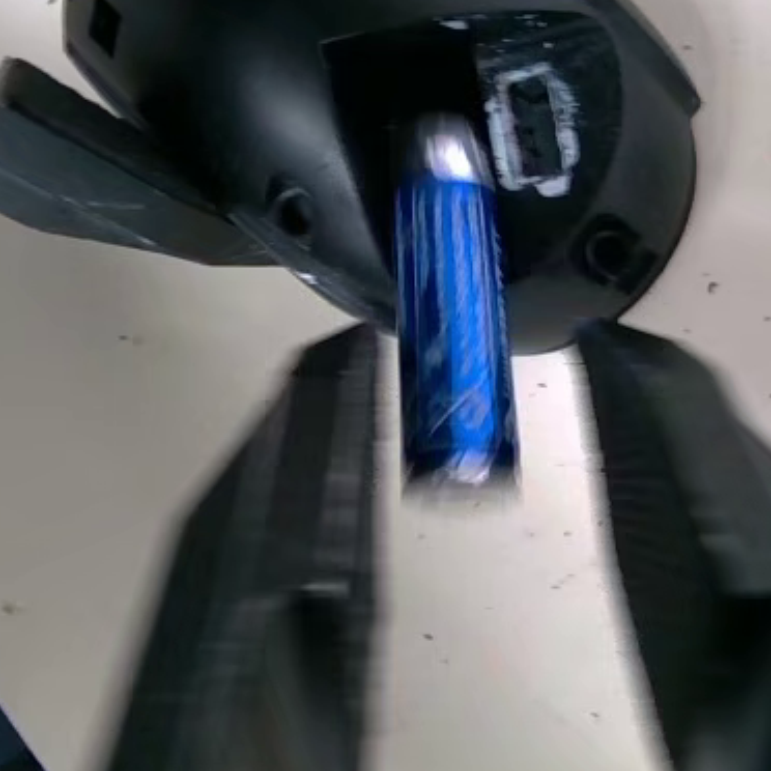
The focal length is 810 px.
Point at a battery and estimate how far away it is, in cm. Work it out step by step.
Pixel: (452, 322)
Edge pixels: (397, 304), (503, 297)
Span in pixels = √((503 - 397)² + (304 - 297)²) = 106 px
Physical span ≈ 1.3 cm
Distance from the camera = focal length × physical span / span in pixels = 810 × 1.3 / 106 = 9.9 cm
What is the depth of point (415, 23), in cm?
10.2
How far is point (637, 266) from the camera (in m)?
0.111
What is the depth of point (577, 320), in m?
0.115
